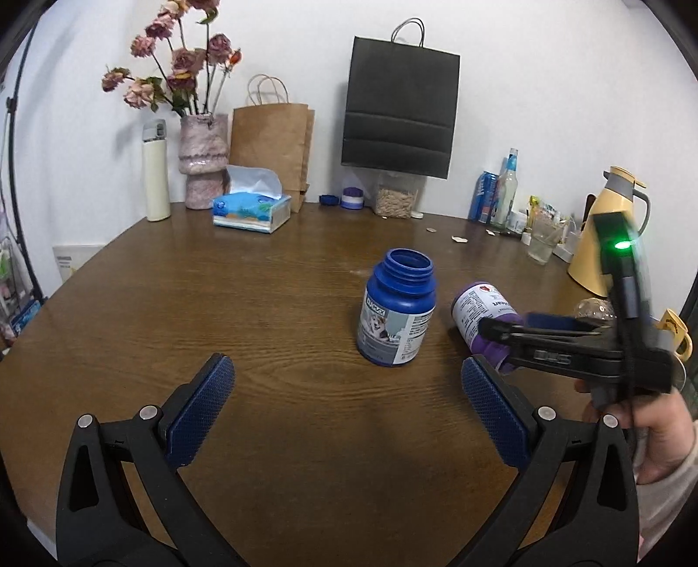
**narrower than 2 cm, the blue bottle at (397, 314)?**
no

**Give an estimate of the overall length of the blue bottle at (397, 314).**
10.6 cm

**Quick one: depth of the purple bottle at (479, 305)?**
24.6 cm

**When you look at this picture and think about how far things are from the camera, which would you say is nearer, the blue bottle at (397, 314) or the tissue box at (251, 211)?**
the blue bottle

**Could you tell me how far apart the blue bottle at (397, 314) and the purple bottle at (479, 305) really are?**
10.2 cm

